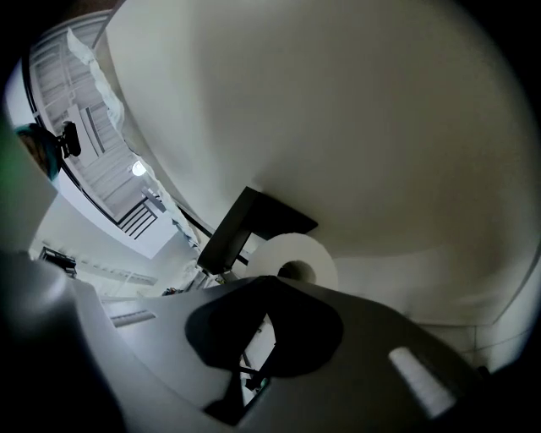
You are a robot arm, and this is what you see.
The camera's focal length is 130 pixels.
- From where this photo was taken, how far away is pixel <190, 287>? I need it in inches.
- Roughly 99.9 inches from the viewpoint.
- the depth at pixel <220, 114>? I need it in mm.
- It's roughly 89 millimeters from the lens.
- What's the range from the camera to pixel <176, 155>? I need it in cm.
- About 19.8 centimeters from the camera.
